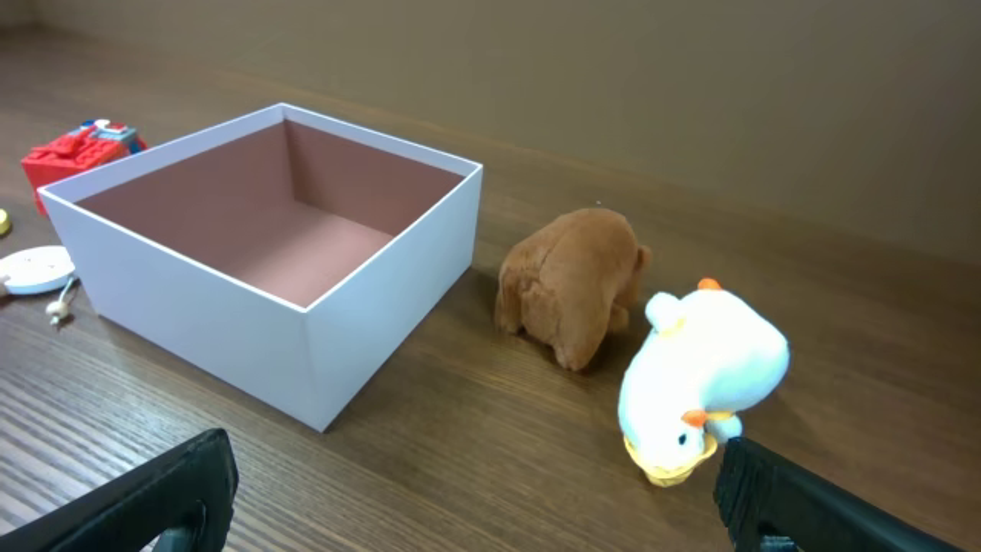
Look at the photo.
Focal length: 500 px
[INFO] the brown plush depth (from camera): 311mm
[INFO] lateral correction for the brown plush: 55mm to the right
